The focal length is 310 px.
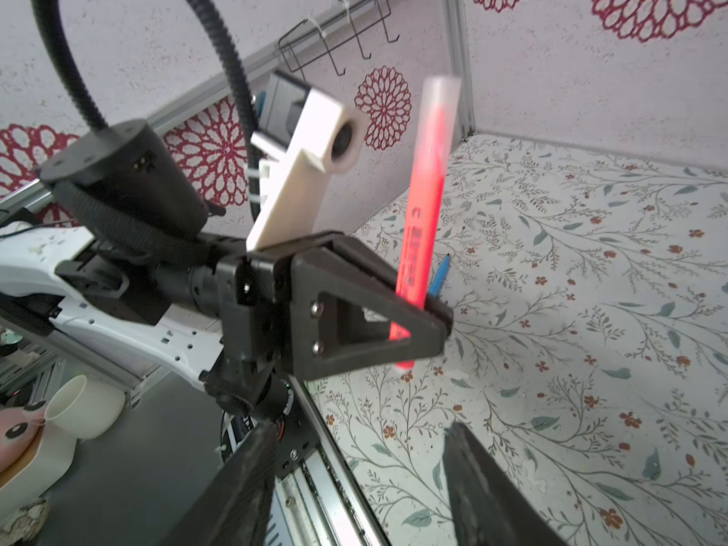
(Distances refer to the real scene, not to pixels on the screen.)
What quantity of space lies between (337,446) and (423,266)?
377mm

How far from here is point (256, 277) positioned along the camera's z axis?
0.146 meters

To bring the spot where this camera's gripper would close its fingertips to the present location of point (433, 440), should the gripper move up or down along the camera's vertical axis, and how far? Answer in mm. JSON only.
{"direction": "down", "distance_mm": 148}

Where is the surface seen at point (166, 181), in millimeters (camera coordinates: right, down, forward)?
(-113, -49, 172)

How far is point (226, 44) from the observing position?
14.4cm

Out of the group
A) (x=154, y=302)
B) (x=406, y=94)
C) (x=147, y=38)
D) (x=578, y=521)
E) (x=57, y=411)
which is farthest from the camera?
(x=406, y=94)

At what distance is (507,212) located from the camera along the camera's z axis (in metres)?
0.597

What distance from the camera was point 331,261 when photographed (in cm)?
15.4

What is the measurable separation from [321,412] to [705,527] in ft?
1.342

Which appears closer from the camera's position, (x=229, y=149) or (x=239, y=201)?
(x=229, y=149)

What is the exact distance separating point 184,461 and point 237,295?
499mm

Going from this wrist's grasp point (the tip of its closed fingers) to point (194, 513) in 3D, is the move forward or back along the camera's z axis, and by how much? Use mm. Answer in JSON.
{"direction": "back", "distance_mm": 34}

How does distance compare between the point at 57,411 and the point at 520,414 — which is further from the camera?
the point at 57,411

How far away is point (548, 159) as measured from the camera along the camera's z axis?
2.141ft

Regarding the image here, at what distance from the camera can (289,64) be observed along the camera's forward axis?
1.808ft

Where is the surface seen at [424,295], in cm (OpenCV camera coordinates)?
(2.9, 1.0, 14.9)

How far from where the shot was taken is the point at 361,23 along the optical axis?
23.52 inches

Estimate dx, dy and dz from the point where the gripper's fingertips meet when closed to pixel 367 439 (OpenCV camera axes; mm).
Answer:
(7, 163, 323)

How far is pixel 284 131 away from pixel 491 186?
0.612 m

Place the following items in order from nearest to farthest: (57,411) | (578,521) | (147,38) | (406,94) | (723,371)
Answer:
(578,521)
(723,371)
(147,38)
(57,411)
(406,94)

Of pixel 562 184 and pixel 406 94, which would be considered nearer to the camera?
pixel 562 184

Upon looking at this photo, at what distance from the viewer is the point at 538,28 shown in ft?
1.978

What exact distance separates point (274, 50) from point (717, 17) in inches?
26.30

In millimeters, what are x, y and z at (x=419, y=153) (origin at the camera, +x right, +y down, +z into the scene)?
(24, -48, 130)

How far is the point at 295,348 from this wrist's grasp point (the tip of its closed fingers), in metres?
0.076

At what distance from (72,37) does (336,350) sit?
58.7 centimetres

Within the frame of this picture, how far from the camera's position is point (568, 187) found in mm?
582
